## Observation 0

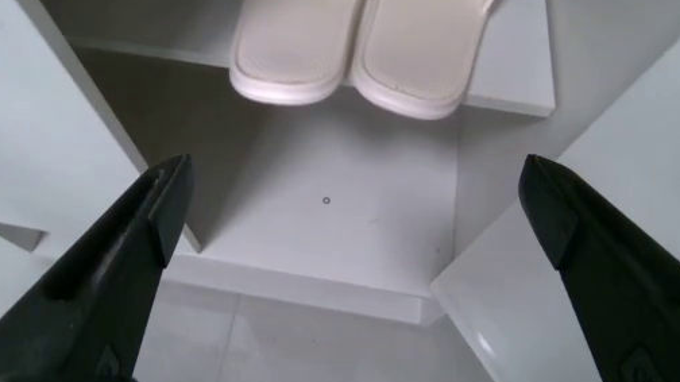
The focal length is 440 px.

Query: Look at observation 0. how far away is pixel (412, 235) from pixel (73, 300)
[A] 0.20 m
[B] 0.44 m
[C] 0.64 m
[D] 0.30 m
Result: [B]
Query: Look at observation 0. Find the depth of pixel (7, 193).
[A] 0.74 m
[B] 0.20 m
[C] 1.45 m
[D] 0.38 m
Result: [D]
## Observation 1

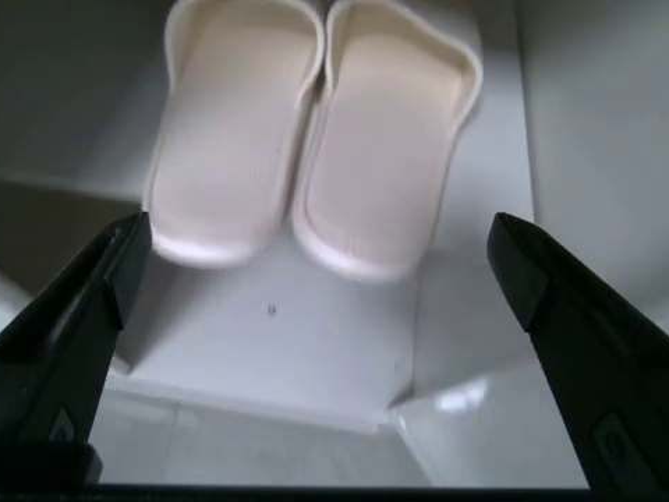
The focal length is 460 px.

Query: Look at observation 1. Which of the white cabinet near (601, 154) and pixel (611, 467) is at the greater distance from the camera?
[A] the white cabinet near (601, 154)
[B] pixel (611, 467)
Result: [A]
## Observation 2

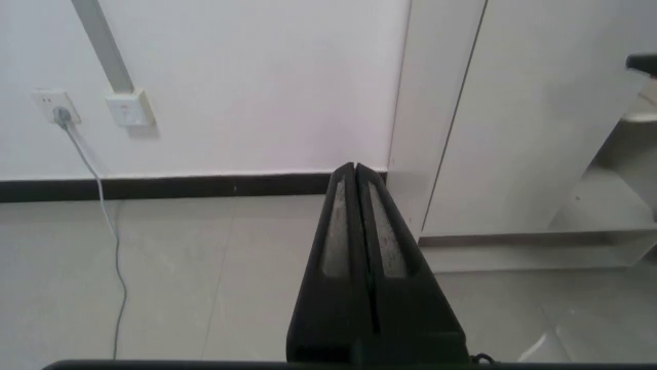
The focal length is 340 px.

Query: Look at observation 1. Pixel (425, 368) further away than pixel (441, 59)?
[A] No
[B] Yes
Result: [B]
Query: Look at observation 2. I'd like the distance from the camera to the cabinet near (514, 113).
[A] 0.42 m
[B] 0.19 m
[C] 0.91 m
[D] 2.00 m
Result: [A]
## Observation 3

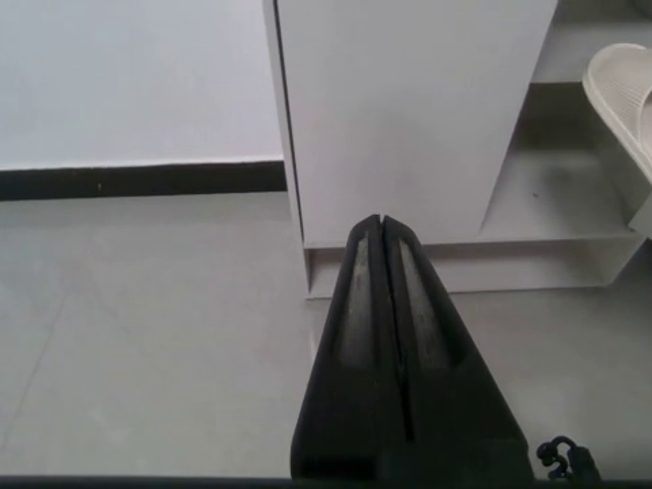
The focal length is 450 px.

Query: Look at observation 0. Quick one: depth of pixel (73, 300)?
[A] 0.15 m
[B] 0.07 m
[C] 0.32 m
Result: [B]
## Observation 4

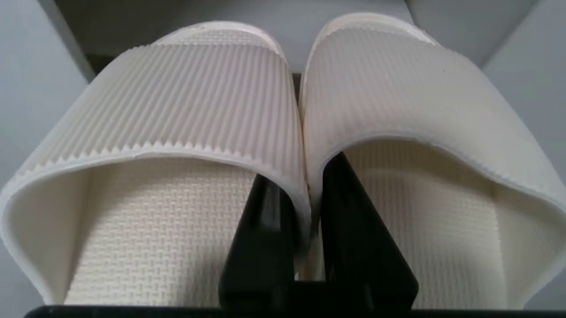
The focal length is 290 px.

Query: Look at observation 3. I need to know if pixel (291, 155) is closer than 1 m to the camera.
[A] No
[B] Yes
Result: [B]
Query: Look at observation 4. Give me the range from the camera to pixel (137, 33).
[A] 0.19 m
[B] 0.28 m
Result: [B]
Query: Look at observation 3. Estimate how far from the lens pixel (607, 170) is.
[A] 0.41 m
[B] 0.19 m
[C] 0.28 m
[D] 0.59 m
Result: [D]
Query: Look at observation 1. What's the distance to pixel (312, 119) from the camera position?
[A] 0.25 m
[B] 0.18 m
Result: [A]
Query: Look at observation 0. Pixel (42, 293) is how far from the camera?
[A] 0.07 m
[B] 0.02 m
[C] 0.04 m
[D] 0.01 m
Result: [A]
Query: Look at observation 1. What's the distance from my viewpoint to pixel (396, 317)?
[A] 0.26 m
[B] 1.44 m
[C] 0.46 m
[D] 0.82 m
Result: [C]
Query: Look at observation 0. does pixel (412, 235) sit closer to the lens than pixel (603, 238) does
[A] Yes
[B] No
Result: [B]
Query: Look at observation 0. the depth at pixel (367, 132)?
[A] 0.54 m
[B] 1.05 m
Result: [A]
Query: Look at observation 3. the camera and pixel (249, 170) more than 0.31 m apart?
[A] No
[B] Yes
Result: [B]
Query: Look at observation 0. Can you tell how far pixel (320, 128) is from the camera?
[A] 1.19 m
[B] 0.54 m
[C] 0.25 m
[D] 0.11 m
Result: [B]
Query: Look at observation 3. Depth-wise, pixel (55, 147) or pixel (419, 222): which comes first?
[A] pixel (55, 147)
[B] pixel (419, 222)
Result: [B]
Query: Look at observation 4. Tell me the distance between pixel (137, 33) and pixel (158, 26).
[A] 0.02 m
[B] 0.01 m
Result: [A]
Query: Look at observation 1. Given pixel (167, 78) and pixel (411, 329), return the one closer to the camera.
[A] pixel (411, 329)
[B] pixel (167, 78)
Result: [B]
